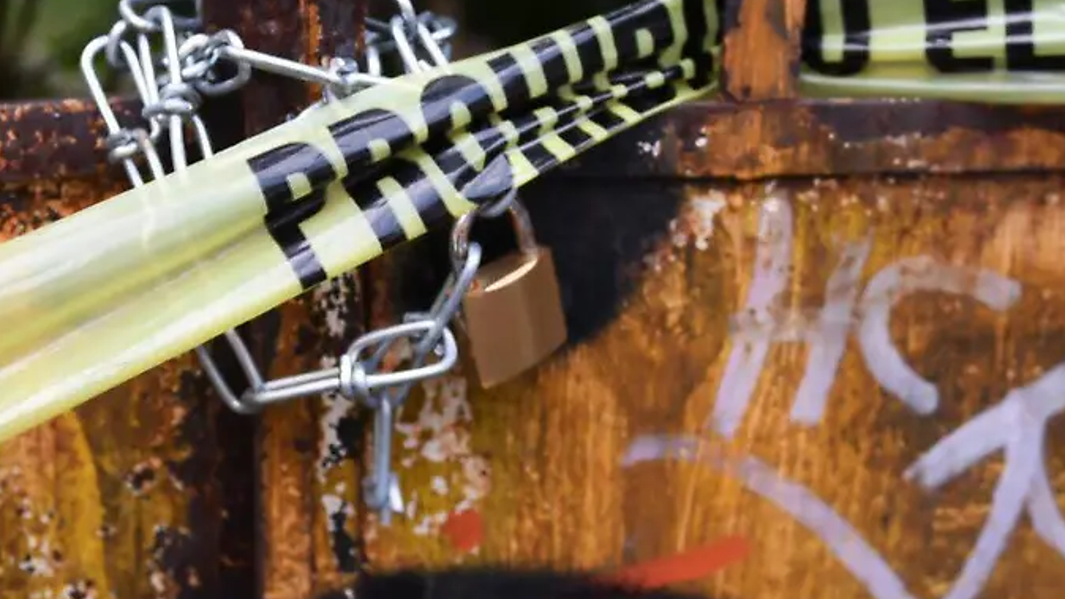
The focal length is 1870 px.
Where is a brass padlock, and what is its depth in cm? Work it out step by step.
Location: (515, 308)
Opposite edges: (496, 384), (523, 207)
Span in the image = sqrt((523 - 496)^2 + (384 - 207)^2) = 179 px
Physical span ≈ 6.0 cm
Distance from the camera = focal length * physical span / span in the image = 1870 * 6.0 / 179 = 62.7 cm
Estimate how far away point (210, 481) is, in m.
0.69
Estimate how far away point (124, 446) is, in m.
0.68
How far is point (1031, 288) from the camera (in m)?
0.67
